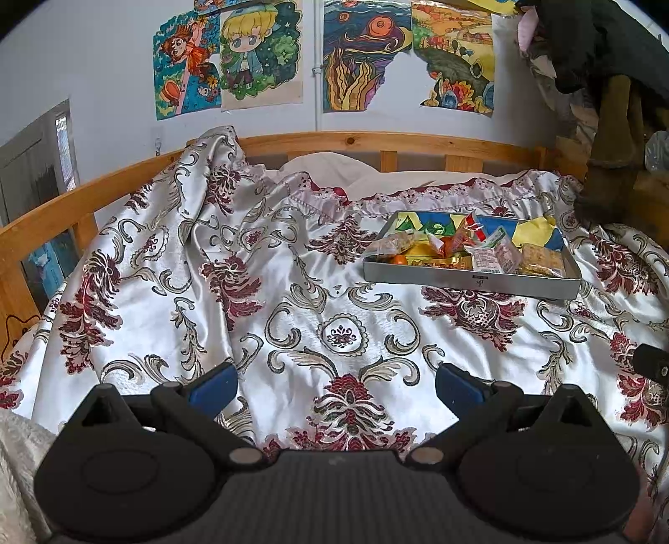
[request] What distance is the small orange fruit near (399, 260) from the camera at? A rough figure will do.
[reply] Approx. 49 cm.
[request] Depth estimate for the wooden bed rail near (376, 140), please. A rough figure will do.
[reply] Approx. 78 cm.
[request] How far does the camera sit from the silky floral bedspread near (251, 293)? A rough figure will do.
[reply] Approx. 41 cm.
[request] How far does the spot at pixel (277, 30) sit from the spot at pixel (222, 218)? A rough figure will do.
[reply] Approx. 63 cm.
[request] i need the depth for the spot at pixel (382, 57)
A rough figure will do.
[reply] Approx. 70 cm.
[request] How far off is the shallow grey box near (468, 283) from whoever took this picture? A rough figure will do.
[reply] Approx. 43 cm.
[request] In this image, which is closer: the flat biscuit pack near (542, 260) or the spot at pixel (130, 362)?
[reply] The spot at pixel (130, 362).
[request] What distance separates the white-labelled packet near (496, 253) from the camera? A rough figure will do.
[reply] Approx. 48 cm.
